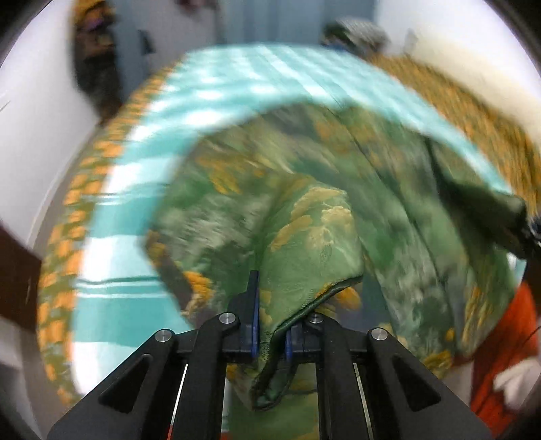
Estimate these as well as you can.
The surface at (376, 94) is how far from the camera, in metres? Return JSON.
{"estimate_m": 0.668}
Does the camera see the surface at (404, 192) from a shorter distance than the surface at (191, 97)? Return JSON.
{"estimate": true}
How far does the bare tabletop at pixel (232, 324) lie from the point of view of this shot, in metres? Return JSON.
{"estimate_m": null}
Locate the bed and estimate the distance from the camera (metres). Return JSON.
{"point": [112, 190], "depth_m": 0.329}
